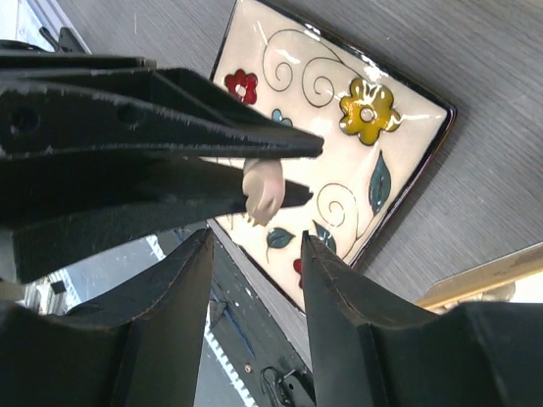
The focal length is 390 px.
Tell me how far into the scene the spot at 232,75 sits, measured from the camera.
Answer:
13.7 inches.
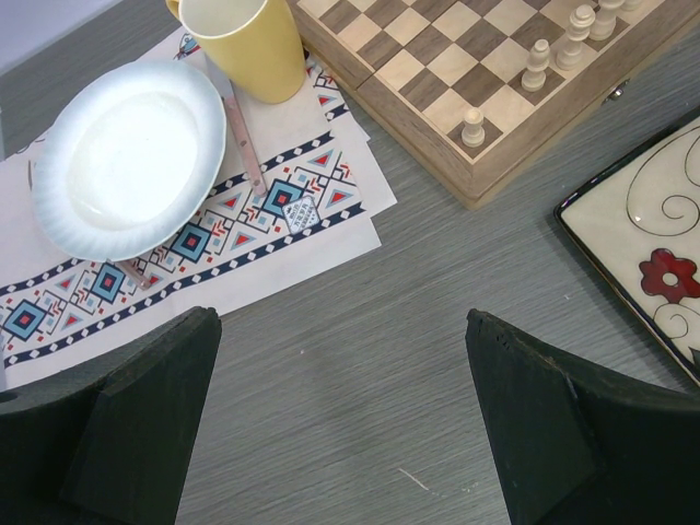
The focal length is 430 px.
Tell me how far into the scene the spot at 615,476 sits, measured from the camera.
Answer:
2.7 inches.
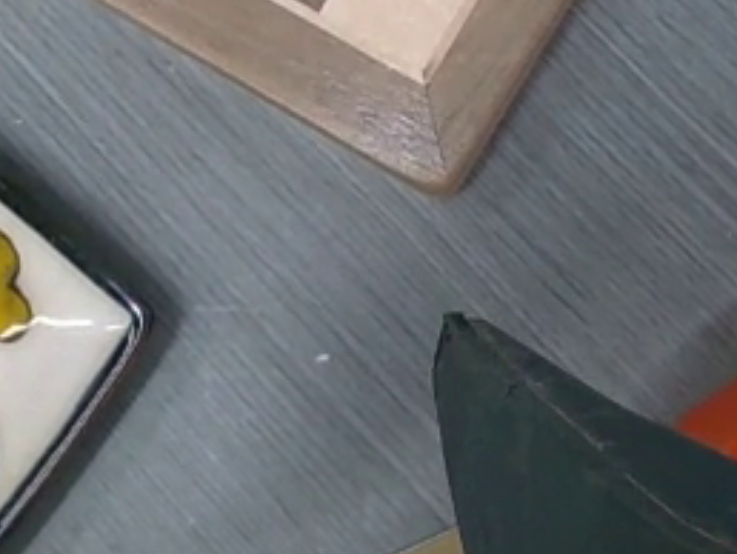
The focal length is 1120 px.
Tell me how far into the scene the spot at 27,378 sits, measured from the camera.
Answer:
12.0 inches.
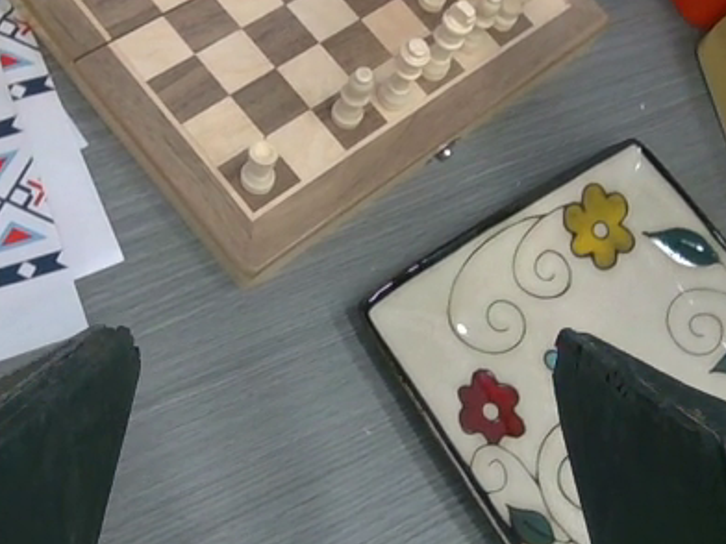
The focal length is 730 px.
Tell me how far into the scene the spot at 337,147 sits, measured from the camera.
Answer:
15.0 inches.
